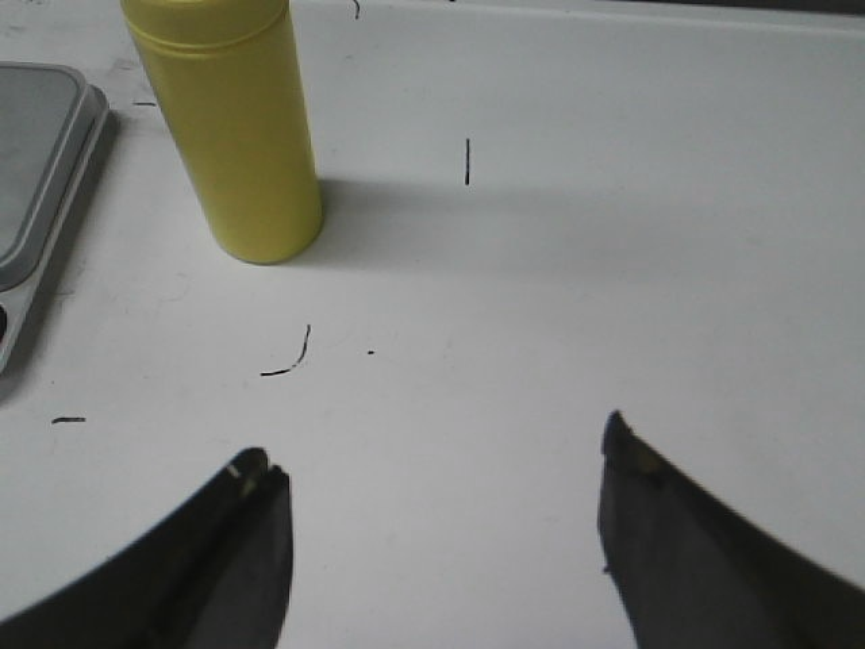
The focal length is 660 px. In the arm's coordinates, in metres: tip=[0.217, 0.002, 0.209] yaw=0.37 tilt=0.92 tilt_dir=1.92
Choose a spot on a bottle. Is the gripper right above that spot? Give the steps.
Bottle: pixel (230, 122)
Where the gripper would land: (439, 632)
Offset right in the picture ≈ -0.083 m
Offset up in the picture ≈ 0.179 m
Picture right, in the arm's axes = (cos(yaw), sin(yaw)) = (cos(0.37), sin(0.37)) = (0.932, 0.362)
Picture up, in the arm's axes = (-sin(yaw), cos(yaw)) = (-0.362, 0.932)
Move = offset right · picture right + offset up · picture up = -0.083 · (0.932, 0.362) + 0.179 · (-0.362, 0.932) = (-0.142, 0.137) m
Goal = tip + move = (0.217, 0.002) + (-0.142, 0.137) = (0.075, 0.139) m
Distance to move = √((-0.142)² + 0.137²) = 0.197 m
Lined up (within 0.02 m)? 0.197 ≥ 0.02, so no
